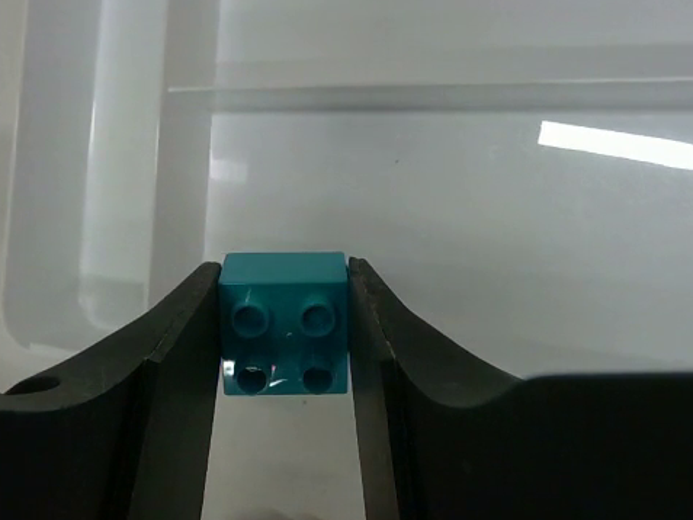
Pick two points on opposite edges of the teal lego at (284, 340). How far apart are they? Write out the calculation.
Physical size: about 3.3 cm
Endpoints: (284, 253), (284, 394)
Size in the image = 394 - 253 = 141 px
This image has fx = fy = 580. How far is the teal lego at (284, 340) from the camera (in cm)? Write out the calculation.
Distance from the camera = focal length * physical size / size in the image = 580 * 3.3 / 141 = 13.6 cm
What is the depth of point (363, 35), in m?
0.22
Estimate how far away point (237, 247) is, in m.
0.23
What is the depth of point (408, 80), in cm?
21.0
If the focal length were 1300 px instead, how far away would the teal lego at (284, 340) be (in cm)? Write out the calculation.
Distance from the camera = focal length * physical size / size in the image = 1300 * 3.3 / 141 = 30.4 cm
